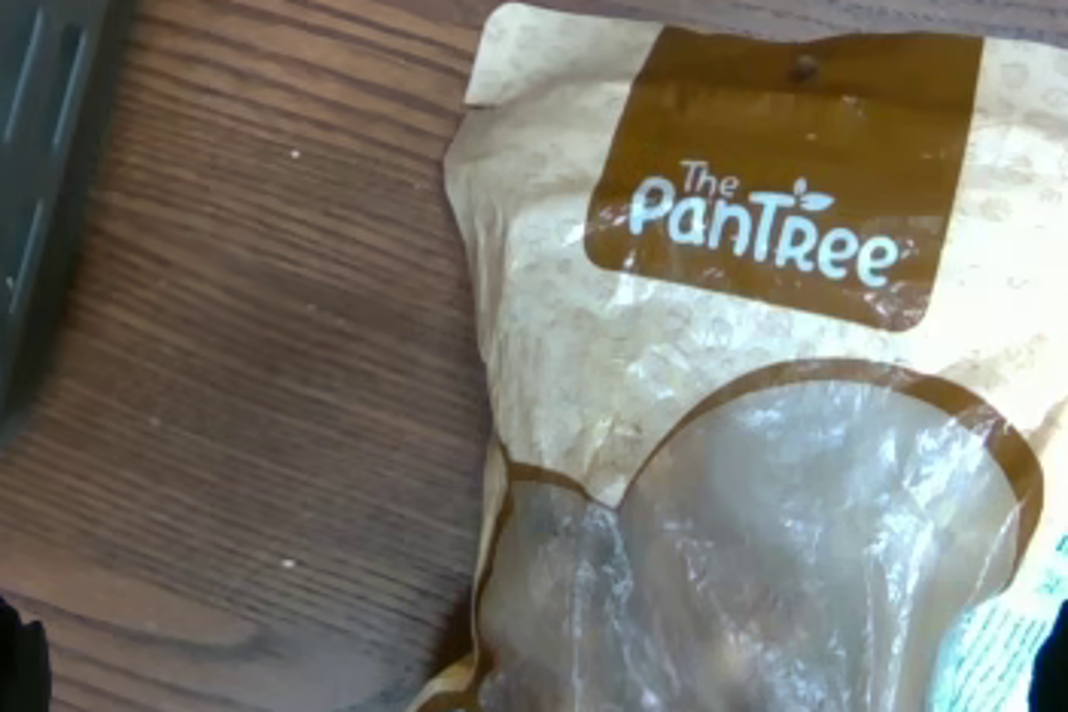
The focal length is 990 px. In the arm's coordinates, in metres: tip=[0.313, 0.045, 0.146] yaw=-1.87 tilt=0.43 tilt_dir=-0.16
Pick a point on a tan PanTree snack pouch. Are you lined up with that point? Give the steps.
Tan PanTree snack pouch: pixel (835, 330)
Spot straight below the gripper: (535, 451)
Gap right in the picture: about 0.059 m
Gap up in the picture: about 0.027 m
Picture right, in the arm's axes = (cos(yaw), sin(yaw)) = (cos(-1.87), sin(-1.87)) = (-0.295, -0.956)
Picture up, in the arm's axes = (-sin(yaw), cos(yaw)) = (0.956, -0.295)
Move = gap right * picture right + gap up * picture up = 0.059 * (-0.295, -0.956) + 0.027 * (0.956, -0.295) = (0.008, -0.064) m
Goal = tip + move = (0.313, 0.045) + (0.008, -0.064) = (0.321, -0.019) m
Length of the move = sqrt(0.008^2 + (-0.064)^2) = 0.064 m
Lined up (within 0.02 m)? 0.064 >= 0.02, so no
